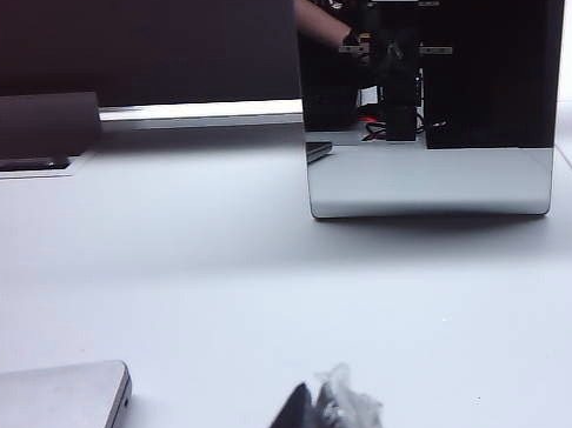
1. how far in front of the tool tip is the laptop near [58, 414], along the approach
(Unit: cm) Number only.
9.7
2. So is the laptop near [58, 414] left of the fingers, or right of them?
left
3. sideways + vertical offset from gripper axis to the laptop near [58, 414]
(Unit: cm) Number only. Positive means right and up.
-14.2, -15.3
